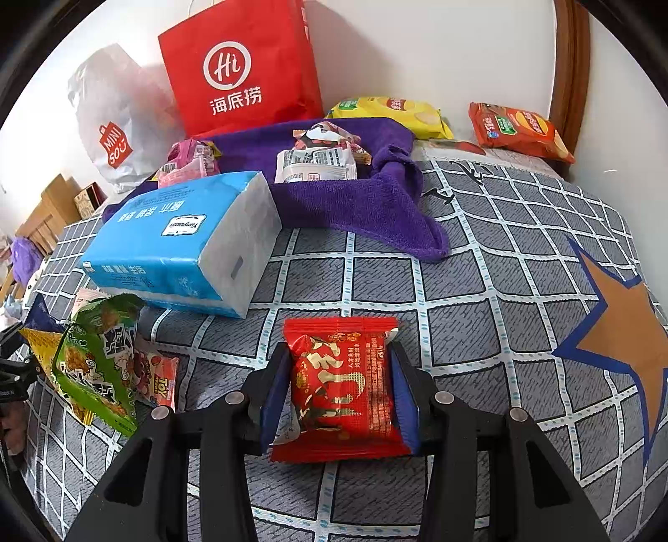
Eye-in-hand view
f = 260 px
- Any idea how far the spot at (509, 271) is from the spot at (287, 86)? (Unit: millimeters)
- 351 millimeters
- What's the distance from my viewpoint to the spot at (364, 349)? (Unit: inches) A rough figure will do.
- 4 inches
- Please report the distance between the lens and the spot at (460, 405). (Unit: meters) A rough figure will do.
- 0.07 meters
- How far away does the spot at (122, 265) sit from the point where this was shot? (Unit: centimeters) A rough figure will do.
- 12 centimeters
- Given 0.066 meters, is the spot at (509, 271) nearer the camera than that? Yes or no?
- no
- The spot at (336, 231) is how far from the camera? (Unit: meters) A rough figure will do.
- 0.19 meters
